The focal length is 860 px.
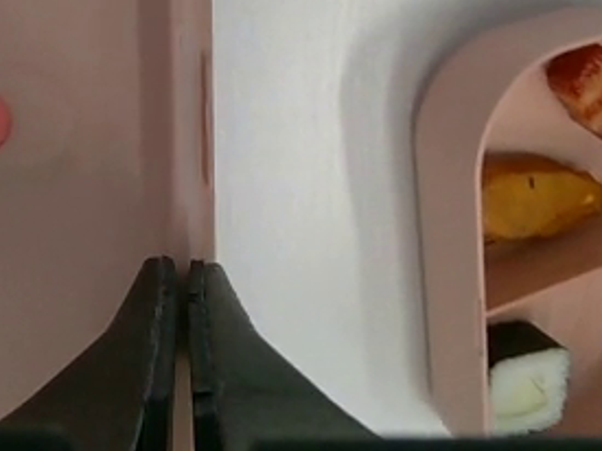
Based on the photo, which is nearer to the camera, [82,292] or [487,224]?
[82,292]

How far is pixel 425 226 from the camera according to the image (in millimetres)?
326

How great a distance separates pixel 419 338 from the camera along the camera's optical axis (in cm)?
36.1

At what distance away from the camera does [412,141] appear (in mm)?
319

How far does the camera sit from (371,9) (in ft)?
0.951

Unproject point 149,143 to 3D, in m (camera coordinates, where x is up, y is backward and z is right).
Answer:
(0.015, -0.154, -0.028)

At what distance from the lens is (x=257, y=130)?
288mm

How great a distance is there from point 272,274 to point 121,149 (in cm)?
16.5

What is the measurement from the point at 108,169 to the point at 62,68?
20 millimetres

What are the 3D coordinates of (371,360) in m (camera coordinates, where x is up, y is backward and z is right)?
(-0.054, -0.353, 0.027)

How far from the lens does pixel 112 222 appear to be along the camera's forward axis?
0.154 meters

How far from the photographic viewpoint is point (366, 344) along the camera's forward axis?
0.348 meters

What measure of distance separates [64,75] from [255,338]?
0.073m

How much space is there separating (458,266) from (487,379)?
1.77 inches

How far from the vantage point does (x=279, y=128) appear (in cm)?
29.2

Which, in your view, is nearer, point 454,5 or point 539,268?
point 454,5

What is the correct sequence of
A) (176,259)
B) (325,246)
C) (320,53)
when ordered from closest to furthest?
(176,259), (320,53), (325,246)
